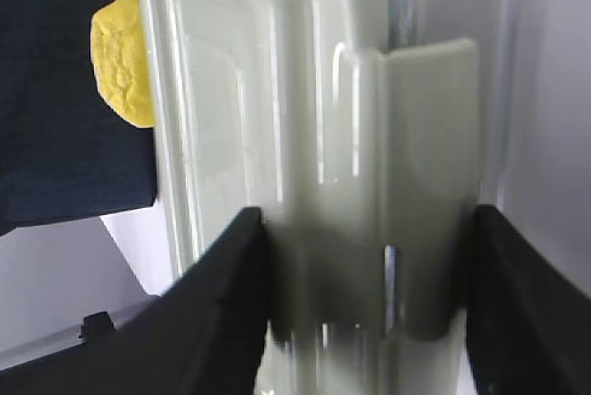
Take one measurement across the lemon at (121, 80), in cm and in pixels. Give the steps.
Actual size ≈ 5.9 cm
Edges: (111, 4), (127, 121)
Size in the image = √((127 - 111)² + (121 - 4)²) = 118 px
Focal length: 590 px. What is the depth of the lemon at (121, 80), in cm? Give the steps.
Distance from the camera = focal length · actual size / size in the image = 590 · 5.9 / 118 = 29.5 cm
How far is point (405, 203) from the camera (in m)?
0.095
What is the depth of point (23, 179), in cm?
35.4
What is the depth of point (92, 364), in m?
0.068
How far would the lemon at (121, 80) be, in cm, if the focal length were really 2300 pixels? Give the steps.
Distance from the camera = focal length · actual size / size in the image = 2300 · 5.9 / 118 = 115.0 cm
